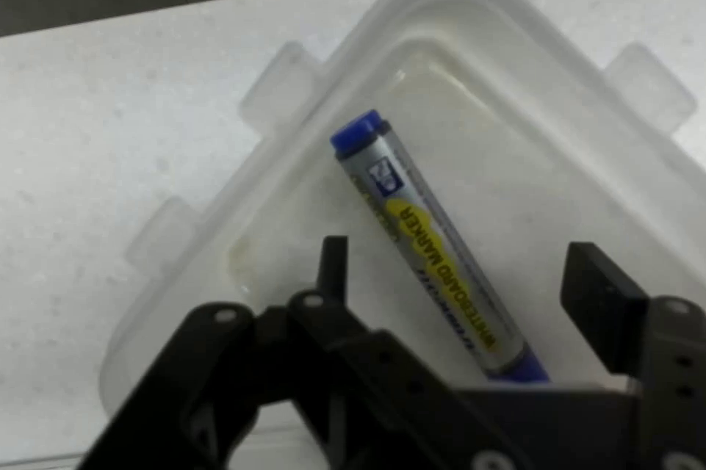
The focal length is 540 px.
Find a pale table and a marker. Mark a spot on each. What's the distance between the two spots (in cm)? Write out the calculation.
Pale table: pixel (20, 161), depth ≈ 18.2 cm
Marker: pixel (435, 249), depth ≈ 16.1 cm
Offset across the image ≈ 14.0 cm
Depth offset = 18.2 - 16.1 = 2.1 cm
Total distance = √(offset across the image² + depth offset²) = √(14.0² + 2.1²) = 14.2 cm
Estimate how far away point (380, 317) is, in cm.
19.3
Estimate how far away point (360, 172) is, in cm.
15.6
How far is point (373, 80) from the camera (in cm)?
17.0
